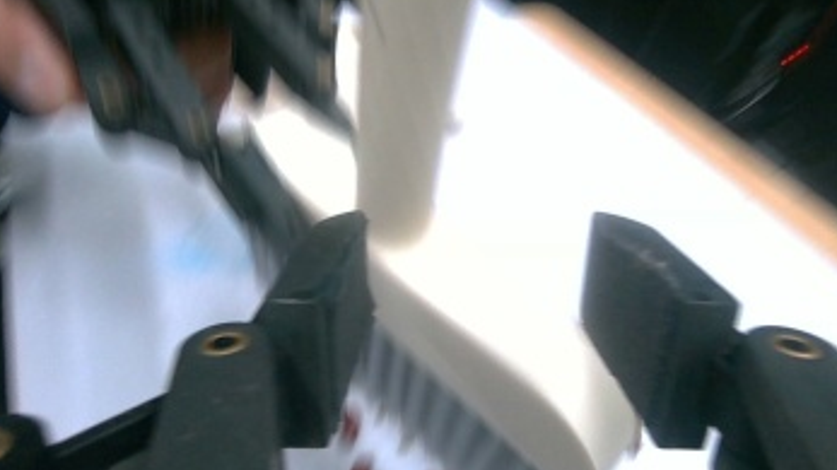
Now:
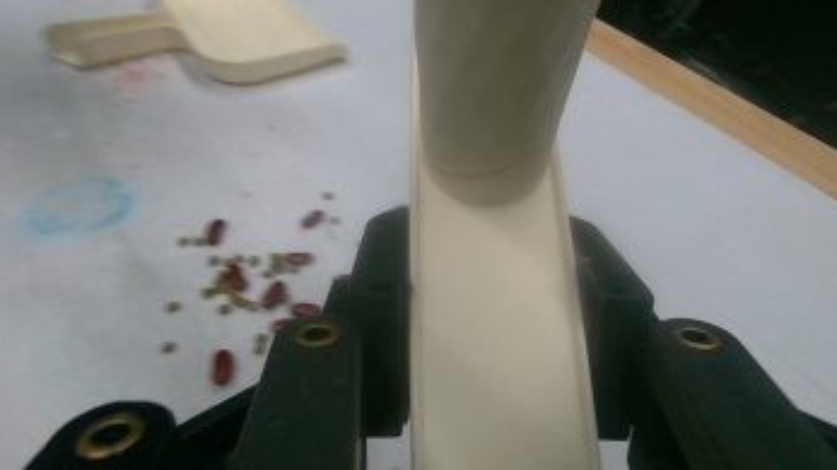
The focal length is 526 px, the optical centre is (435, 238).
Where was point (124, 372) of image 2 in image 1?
hidden
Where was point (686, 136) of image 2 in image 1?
[785, 252]
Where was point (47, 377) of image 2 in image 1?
hidden
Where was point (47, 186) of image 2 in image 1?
[189, 220]
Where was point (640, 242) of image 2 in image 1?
hidden
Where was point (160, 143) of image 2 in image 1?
hidden
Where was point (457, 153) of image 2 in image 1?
moved
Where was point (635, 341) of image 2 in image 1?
on the gripper
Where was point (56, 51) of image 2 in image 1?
hidden
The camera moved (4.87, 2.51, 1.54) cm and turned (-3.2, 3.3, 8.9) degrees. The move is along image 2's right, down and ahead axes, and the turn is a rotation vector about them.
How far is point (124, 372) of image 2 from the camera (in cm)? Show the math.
Match in image 1: hidden, so can't triangulate
Depth by eye ~ 22.1 cm
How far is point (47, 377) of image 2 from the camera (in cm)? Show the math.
Match in image 1: hidden, so can't triangulate
Depth by eye ~ 21.6 cm
